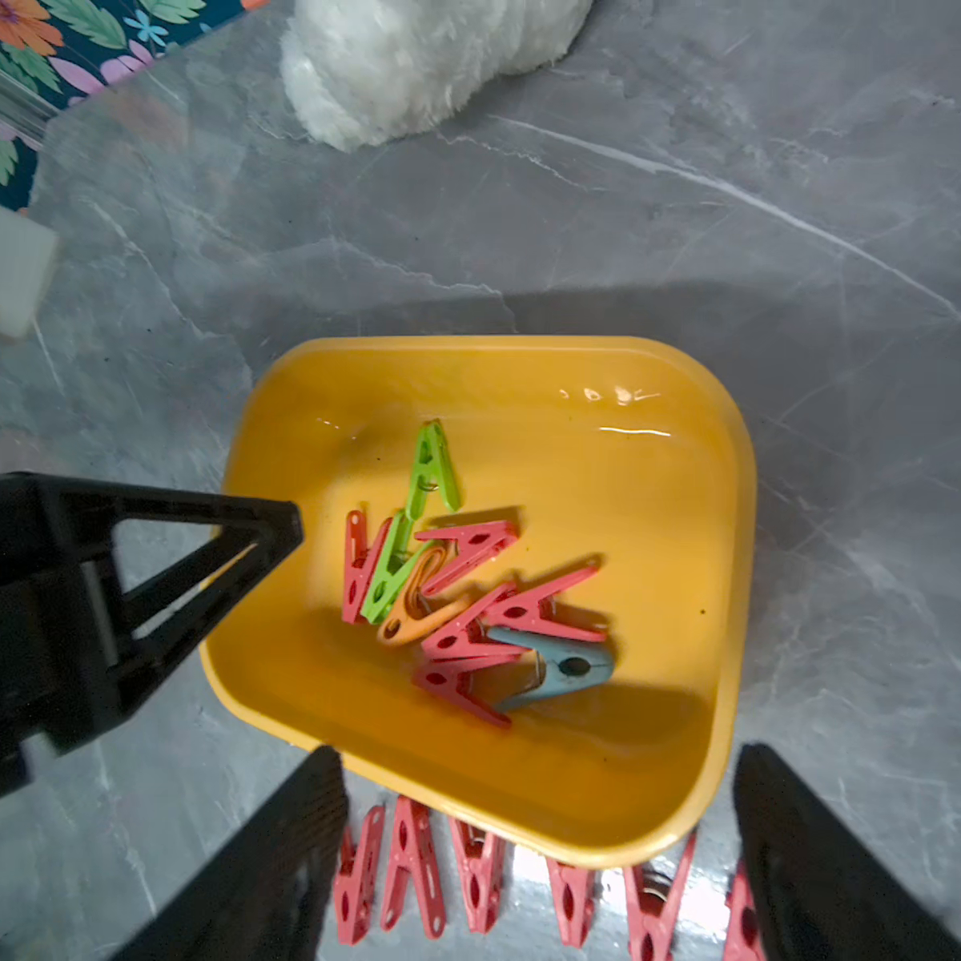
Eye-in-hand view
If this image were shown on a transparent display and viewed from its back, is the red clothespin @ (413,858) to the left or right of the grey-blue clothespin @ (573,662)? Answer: Right.
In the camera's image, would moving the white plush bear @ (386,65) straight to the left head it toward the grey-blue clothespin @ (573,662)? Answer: No.
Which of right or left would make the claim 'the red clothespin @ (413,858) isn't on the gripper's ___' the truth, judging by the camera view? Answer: Right.
